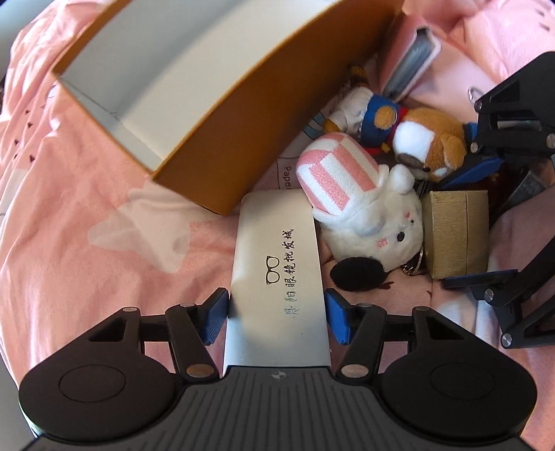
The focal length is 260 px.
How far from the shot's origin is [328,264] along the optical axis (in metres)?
0.189

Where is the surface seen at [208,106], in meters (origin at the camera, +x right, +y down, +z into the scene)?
(-0.070, -0.122, 0.243)

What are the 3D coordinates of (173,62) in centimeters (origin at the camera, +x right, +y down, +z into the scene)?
(-12.7, -19.8, 25.7)

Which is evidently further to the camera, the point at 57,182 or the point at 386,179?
the point at 57,182

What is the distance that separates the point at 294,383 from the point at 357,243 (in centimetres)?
12.6

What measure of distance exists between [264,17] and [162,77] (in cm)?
14.4

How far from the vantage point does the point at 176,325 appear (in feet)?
0.269

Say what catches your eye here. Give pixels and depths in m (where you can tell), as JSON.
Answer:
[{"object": "small gold box", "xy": [457, 232], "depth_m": 0.147}, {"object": "pink-covered notebook", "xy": [414, 59], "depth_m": 0.149}, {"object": "open orange box", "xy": [214, 136], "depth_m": 0.124}, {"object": "white plush rabbit", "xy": [376, 228], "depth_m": 0.161}, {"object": "silver glasses case", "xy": [273, 274]}, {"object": "brown plush dog", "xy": [429, 140], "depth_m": 0.147}]

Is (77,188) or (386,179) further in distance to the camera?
(77,188)

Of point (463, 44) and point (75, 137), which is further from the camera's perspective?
point (75, 137)

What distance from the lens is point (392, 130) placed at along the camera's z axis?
0.166 meters

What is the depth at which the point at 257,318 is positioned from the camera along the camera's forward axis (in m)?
0.135

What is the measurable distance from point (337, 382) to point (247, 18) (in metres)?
0.359

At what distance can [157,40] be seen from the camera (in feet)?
0.751

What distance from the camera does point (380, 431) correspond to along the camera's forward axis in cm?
3.8

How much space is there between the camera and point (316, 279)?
14.7 centimetres

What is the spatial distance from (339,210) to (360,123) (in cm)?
7.2

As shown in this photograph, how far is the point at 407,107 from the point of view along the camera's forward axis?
18.4 centimetres
